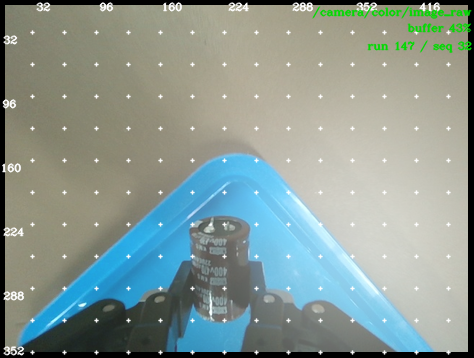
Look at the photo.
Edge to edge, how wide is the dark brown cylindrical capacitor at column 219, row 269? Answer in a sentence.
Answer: Edge to edge, the dark brown cylindrical capacitor at column 219, row 269 spans 28 millimeters.
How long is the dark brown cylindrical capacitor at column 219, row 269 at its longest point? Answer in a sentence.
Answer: At its longest, the dark brown cylindrical capacitor at column 219, row 269 measures roughly 51 millimeters.
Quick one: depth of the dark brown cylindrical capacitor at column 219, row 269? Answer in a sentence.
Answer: Along the camera's viewing axis, the dark brown cylindrical capacitor at column 219, row 269 is 128 millimeters out.
